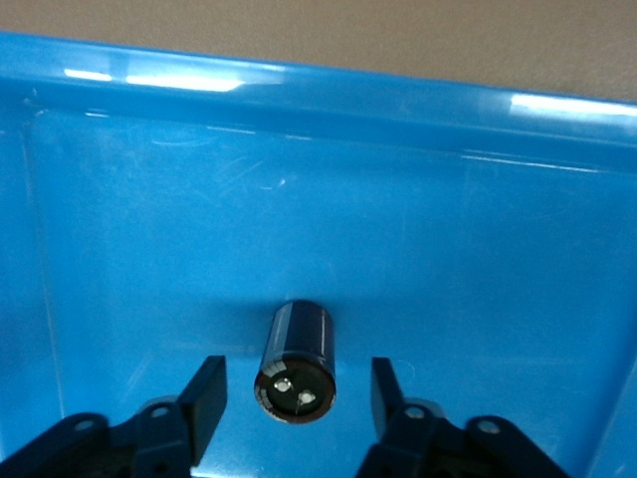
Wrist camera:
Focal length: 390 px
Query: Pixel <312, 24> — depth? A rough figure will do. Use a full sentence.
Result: The image puts pixel <312, 24> at a depth of 145 mm.
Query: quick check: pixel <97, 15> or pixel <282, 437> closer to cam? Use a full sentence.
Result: When pixel <97, 15> and pixel <282, 437> are compared by distance to the camera, the closer is pixel <97, 15>.
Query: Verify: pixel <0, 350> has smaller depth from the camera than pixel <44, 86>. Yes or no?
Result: no
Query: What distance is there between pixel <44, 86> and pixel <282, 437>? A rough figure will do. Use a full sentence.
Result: The 3D distance between pixel <44, 86> and pixel <282, 437> comes to 189 mm.
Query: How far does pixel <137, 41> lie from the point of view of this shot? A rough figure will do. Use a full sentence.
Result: Pixel <137, 41> lies at roughly 147 mm from the camera.
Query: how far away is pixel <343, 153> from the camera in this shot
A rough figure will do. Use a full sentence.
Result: The distance between the lens and pixel <343, 153> is 159 mm.
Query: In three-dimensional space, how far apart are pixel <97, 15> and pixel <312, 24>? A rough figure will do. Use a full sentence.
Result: Pixel <97, 15> and pixel <312, 24> are 81 mm apart.
